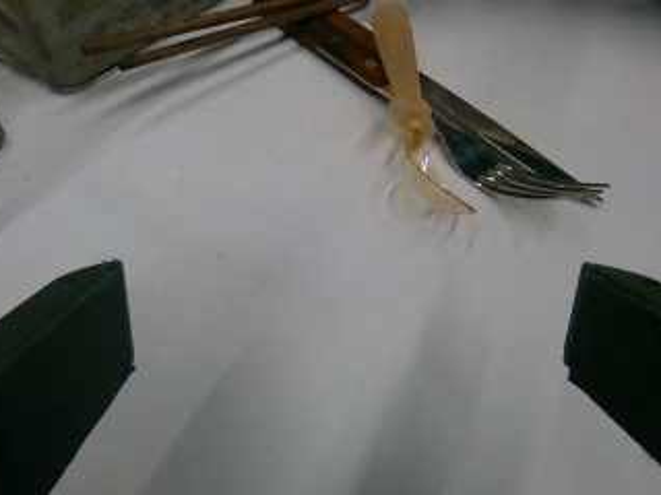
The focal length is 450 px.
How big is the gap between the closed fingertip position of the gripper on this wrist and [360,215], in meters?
0.056

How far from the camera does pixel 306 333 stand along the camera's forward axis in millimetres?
134

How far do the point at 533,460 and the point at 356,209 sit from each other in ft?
0.313

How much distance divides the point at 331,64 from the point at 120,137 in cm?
10.9

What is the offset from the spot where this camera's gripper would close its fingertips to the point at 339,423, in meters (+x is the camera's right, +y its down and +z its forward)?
(-0.002, 0.040, 0.006)

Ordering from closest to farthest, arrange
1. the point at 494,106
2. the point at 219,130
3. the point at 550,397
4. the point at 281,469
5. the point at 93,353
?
the point at 93,353, the point at 281,469, the point at 550,397, the point at 219,130, the point at 494,106

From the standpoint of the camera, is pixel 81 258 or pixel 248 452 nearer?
pixel 248 452

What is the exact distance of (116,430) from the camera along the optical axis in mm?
110

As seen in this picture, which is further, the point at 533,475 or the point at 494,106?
the point at 494,106

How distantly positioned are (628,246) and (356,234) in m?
0.105

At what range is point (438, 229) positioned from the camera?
166 millimetres

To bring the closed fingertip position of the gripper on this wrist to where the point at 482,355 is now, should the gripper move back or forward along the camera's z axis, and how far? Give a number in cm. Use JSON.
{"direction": "forward", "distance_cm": 2.4}

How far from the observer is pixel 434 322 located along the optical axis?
5.59 inches

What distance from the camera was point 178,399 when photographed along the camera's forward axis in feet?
0.383

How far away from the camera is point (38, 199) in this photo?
0.151 m

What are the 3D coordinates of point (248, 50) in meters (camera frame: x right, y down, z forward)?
(-0.041, -0.100, 0.223)

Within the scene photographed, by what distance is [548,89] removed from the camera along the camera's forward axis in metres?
0.237

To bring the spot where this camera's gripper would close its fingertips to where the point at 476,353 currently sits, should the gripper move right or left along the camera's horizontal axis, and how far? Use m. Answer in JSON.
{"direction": "right", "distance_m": 0.039}

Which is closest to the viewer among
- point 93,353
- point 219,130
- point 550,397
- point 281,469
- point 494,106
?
point 93,353

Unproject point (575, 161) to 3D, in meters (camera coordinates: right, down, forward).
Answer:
(0.108, -0.038, 0.202)

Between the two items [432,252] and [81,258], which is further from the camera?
[432,252]

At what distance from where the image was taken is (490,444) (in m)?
0.121

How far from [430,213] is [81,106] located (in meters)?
0.151

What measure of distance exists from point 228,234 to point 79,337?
0.085 meters

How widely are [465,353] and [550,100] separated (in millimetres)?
159

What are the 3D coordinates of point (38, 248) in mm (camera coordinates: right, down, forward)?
(-94, 0, 139)

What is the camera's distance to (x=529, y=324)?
146 mm
